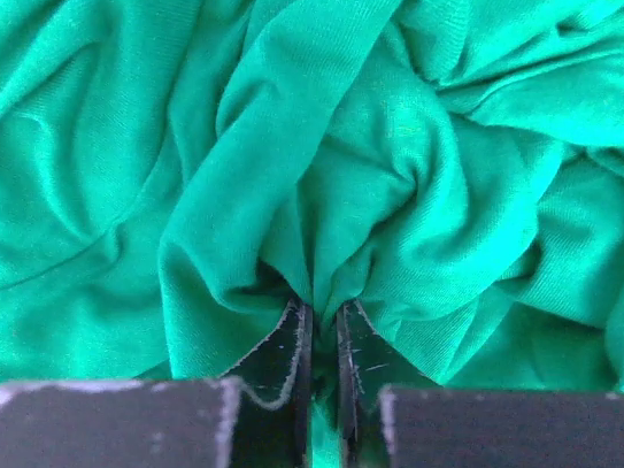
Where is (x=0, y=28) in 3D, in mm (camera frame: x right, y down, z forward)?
(-83, -55, 125)

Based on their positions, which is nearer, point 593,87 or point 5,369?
point 593,87

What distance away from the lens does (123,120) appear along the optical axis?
134 mm

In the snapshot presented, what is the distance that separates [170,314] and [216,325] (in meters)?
0.013

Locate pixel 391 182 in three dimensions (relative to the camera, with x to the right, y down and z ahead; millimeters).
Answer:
(22, -14, 125)

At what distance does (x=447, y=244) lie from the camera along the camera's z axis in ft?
0.411

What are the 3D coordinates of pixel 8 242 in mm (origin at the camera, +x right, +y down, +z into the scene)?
(-97, 3, 146)

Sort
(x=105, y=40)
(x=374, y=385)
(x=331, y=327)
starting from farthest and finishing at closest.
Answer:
(x=105, y=40) → (x=331, y=327) → (x=374, y=385)

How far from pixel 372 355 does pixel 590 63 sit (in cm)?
9.7

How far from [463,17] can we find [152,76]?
0.280 feet

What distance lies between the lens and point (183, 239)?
123mm

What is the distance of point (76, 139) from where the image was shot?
139mm

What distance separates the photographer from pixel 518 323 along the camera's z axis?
15.1 centimetres

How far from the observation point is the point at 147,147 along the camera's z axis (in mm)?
138

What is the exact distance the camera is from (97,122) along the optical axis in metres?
0.137

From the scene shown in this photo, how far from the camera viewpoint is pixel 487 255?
4.86 inches

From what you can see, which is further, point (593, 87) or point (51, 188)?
point (51, 188)

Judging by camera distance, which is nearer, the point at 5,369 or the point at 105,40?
the point at 105,40

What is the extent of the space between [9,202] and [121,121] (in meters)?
0.046

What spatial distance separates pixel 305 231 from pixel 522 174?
6.3 cm

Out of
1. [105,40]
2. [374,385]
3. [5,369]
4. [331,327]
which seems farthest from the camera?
[5,369]

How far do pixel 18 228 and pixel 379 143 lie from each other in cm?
11.7

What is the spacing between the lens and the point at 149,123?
135 mm
